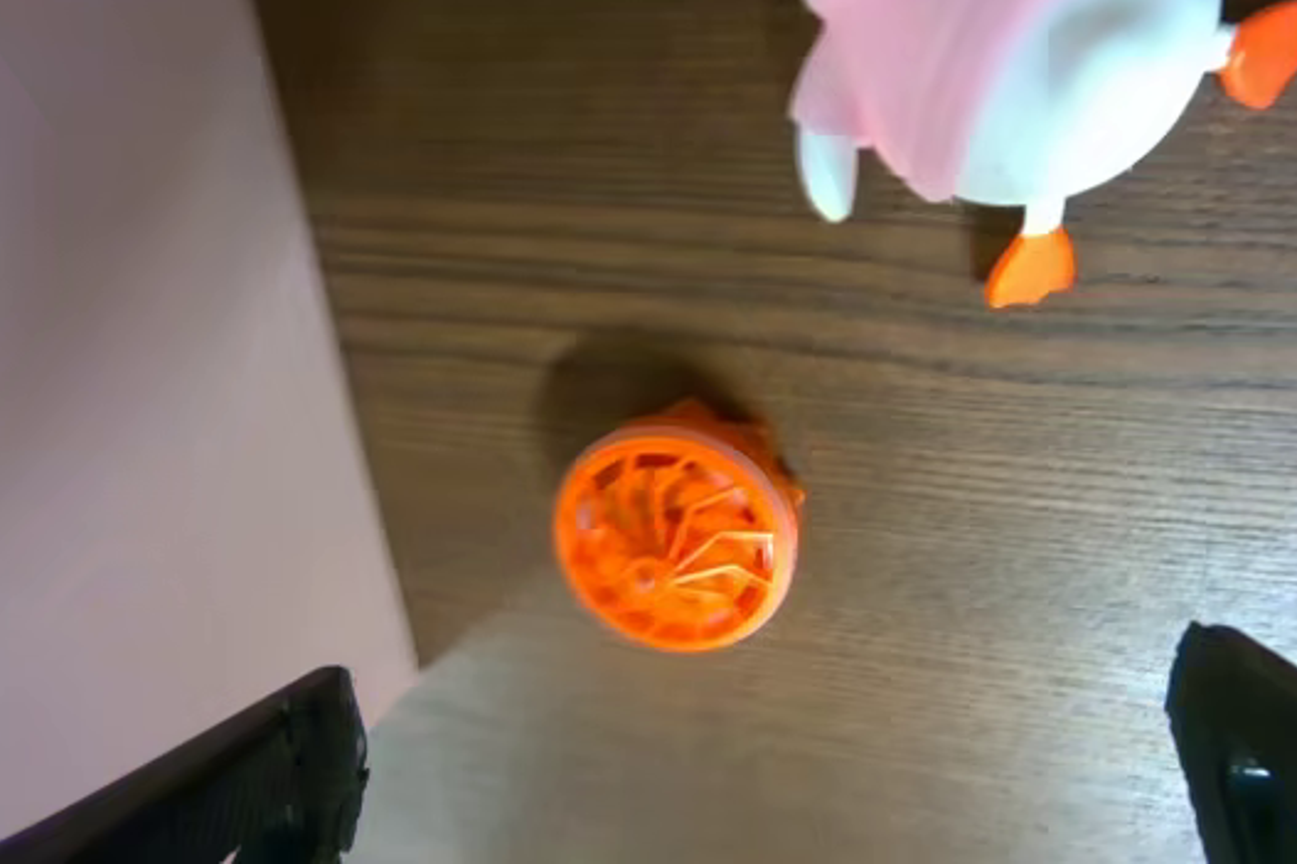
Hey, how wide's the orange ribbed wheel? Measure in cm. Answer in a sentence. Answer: The estimated width of the orange ribbed wheel is 5.2 cm.
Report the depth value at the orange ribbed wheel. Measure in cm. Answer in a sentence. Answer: Looking through the camera, the orange ribbed wheel is about 16.4 cm away.
